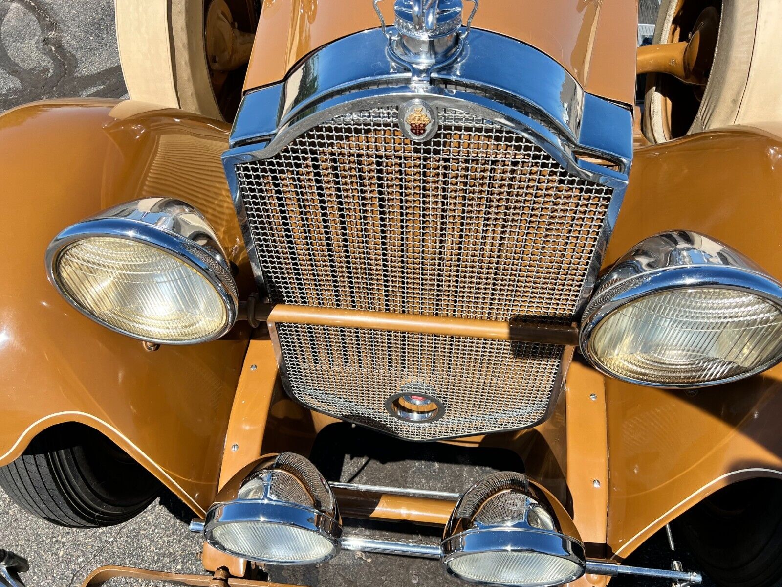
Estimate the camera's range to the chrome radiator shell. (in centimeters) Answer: 165 centimeters.
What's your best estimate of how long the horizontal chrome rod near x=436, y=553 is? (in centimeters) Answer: 82 centimeters.
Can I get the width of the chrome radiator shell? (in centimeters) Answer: 61 centimeters.
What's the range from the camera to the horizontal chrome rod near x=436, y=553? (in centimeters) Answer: 166 centimeters.
